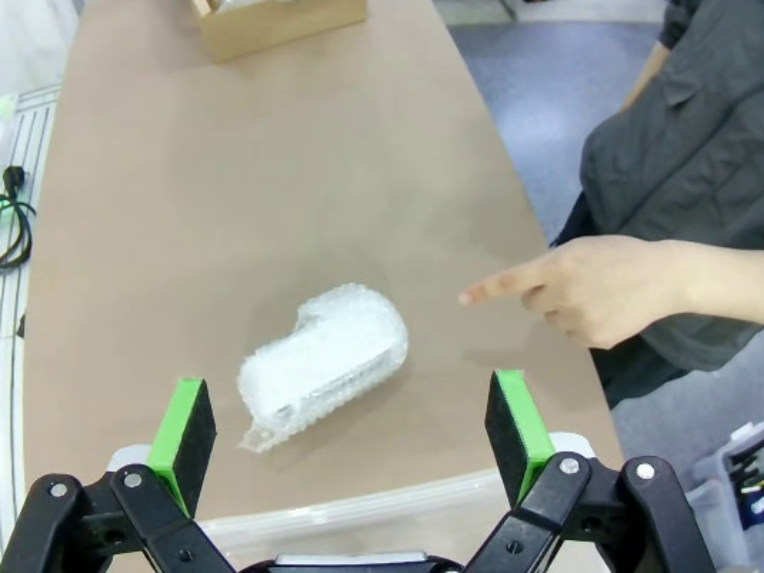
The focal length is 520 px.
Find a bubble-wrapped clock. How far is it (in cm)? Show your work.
Pixel: (316, 366)
Opposite edges: (245, 402), (396, 310)
Apparent size = √((396 − 245)² + (402 − 310)²) = 177 px
Actual size ≈ 14.7 cm
Depth = focal length × actual size ÷ apparent size = 520 × 14.7 ÷ 177 = 43.2 cm
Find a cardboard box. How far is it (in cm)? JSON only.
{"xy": [272, 23], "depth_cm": 68.9}
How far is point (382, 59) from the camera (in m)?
0.70
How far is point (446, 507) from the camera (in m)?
0.42
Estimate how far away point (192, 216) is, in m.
0.58
